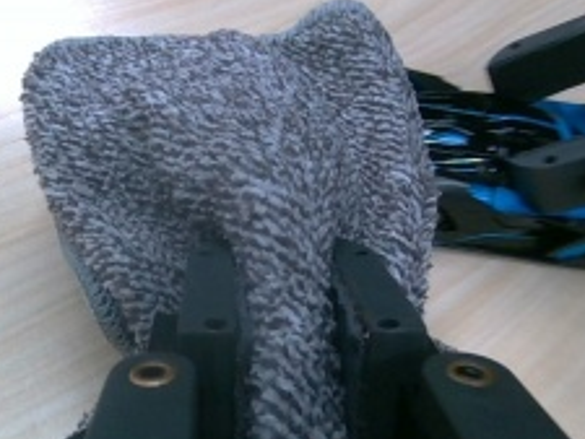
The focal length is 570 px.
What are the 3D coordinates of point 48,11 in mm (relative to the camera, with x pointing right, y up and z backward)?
(-104, 88, -233)

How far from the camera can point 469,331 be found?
188mm

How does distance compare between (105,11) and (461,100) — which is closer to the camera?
(461,100)

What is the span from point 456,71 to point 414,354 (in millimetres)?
226

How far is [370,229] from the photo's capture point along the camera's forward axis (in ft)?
0.35

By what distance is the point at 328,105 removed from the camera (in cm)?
12.4

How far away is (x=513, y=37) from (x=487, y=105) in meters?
0.12

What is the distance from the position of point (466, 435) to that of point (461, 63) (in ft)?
0.81

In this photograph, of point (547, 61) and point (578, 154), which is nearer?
point (578, 154)

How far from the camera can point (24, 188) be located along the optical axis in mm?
177

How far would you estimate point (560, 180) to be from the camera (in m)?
0.17

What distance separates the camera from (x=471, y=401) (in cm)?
6.6

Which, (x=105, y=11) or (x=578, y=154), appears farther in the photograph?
(x=105, y=11)

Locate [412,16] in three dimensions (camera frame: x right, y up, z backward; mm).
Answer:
(58, 100, -295)

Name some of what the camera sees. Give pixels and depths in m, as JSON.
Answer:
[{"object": "car", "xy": [552, 235], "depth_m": 0.201}]

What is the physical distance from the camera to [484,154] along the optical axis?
0.634 ft

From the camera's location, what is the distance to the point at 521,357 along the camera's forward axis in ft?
0.61

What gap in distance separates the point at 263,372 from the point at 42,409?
9.1cm
